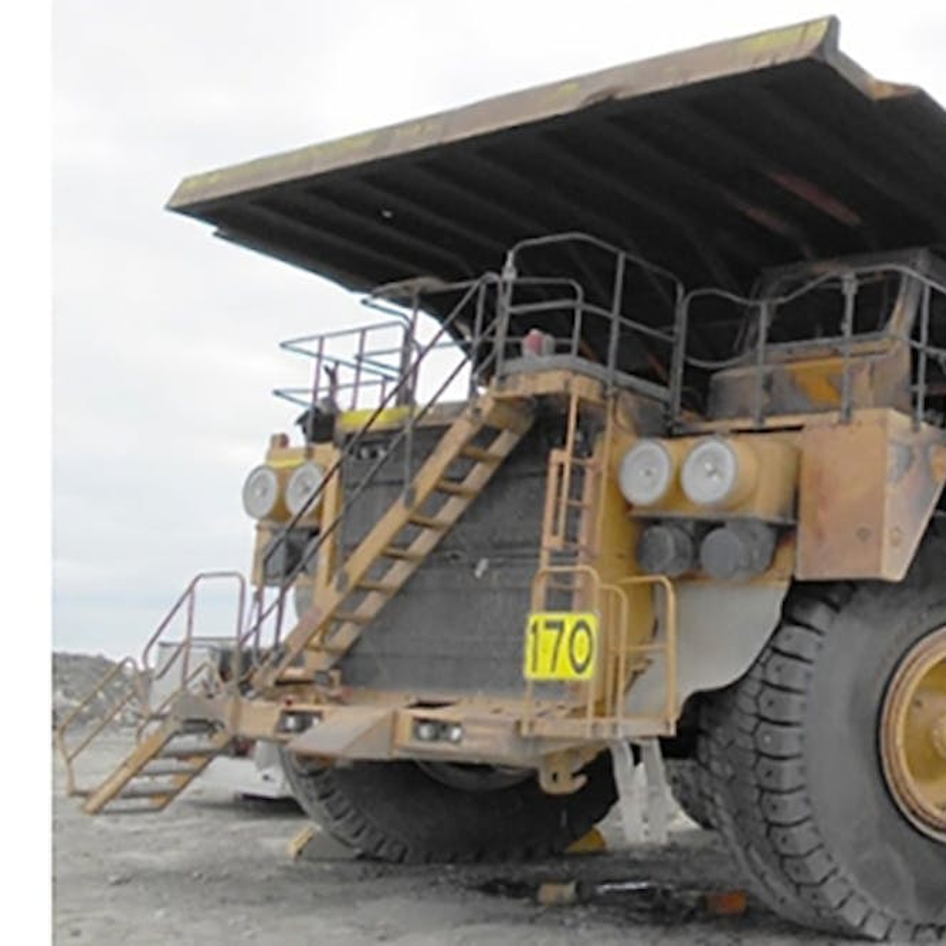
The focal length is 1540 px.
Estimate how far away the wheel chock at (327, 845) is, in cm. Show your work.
Edge pixels: (287, 848), (357, 852)
Actual size ≈ 34.2 cm
Size in the image = sqrt((357 - 287)^2 + (852 - 848)^2) = 70 px
Distance = focal length * actual size / size in the image = 1540 * 34.2 / 70 = 752.4 cm
